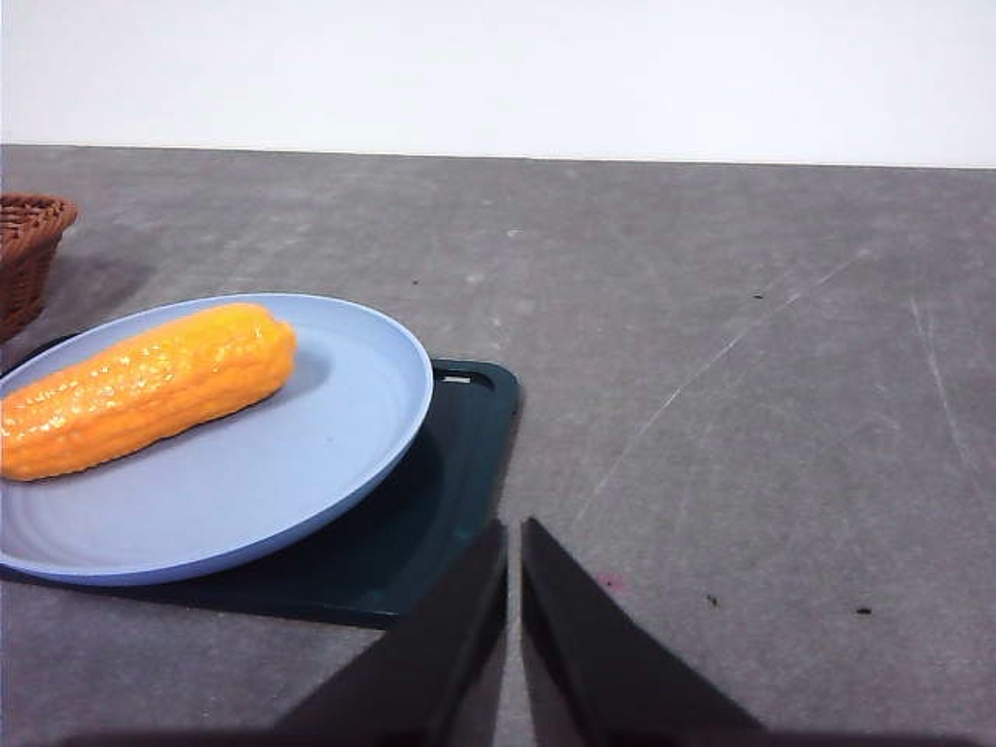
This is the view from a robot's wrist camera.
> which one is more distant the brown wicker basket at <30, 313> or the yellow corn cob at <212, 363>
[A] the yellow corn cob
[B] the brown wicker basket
B
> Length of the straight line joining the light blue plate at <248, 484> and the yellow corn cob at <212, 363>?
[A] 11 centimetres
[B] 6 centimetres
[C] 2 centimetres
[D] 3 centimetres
B
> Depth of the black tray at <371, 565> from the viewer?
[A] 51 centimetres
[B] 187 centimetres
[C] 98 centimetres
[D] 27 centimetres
D
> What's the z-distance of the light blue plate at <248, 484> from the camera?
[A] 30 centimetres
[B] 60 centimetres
A
